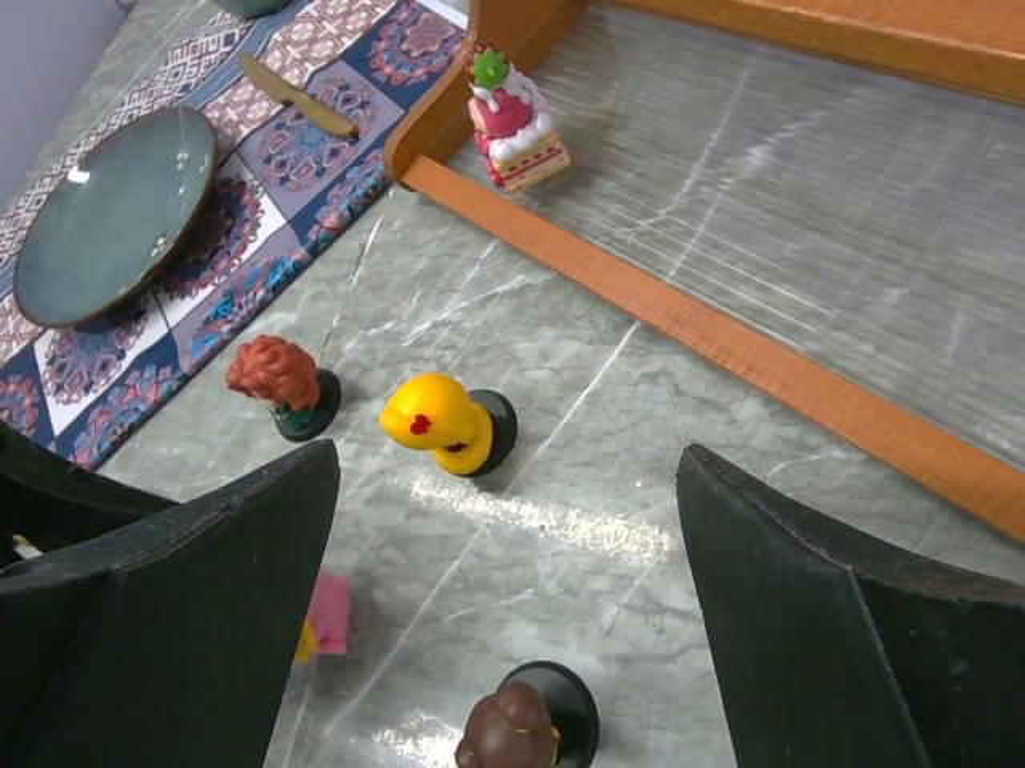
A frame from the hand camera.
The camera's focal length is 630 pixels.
- Any idea how wide the brown toy at x=273, y=372 is? No need to be exact. Say it as you would aloud.
- Thirty-seven millimetres.
- Which has the lower depth value, the brown toy at x=273, y=372 or the blue plate?
- The brown toy.
- How long does the brown toy at x=273, y=372 measure from end to end? No need to be exact. Say it as you would aloud.
- Sixty-five millimetres.
- Tell me the distance between the blue plate at x=112, y=223 and the brown toy at x=273, y=372. No need to be exact. Say it as you would aloud.
- Three hundred twenty-six millimetres.
